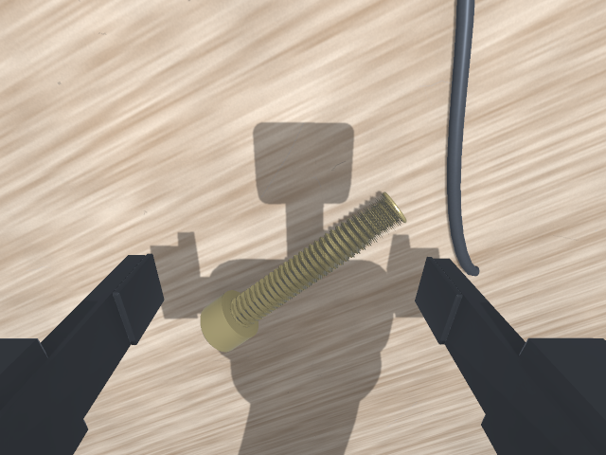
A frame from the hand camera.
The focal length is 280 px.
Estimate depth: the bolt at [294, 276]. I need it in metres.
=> 0.117 m, roughly.
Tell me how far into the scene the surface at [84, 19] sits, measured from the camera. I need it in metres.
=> I'd say 0.092 m.
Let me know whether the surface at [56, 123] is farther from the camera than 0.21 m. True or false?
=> false
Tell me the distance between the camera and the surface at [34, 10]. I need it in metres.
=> Looks like 0.091 m.
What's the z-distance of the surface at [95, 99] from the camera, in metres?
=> The camera is 0.103 m from the surface at [95, 99].
